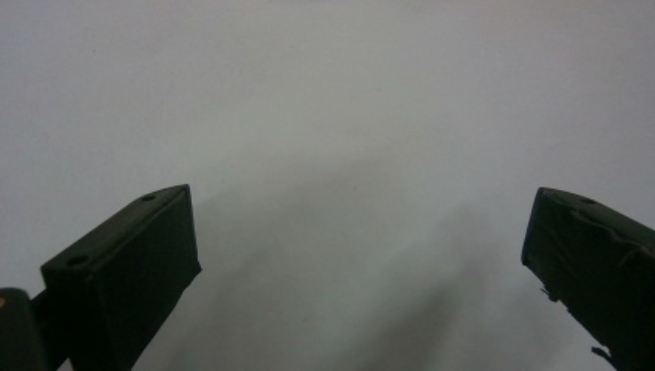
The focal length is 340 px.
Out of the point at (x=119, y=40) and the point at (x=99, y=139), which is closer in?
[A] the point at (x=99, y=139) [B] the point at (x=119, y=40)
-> [A] the point at (x=99, y=139)
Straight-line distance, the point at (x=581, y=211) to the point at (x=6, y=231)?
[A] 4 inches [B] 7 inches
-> [B] 7 inches
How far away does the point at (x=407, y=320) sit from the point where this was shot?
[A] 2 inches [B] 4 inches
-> [B] 4 inches
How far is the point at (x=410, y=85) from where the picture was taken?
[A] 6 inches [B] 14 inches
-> [A] 6 inches
